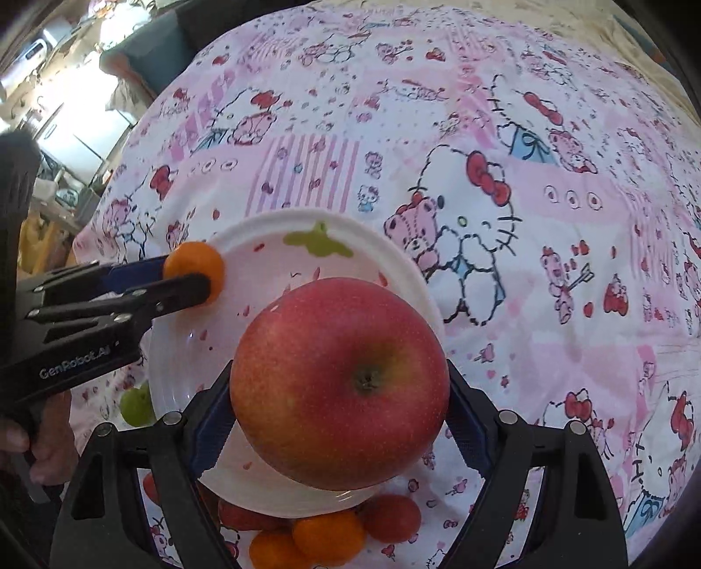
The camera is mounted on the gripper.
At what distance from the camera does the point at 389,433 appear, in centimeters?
6.9 centimeters
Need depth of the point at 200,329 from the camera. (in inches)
7.4 inches
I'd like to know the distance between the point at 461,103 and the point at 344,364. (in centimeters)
26.1 centimeters
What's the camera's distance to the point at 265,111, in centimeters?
24.6 centimeters
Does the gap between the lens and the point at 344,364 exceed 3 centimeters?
Yes
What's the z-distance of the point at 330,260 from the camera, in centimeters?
18.4 centimeters
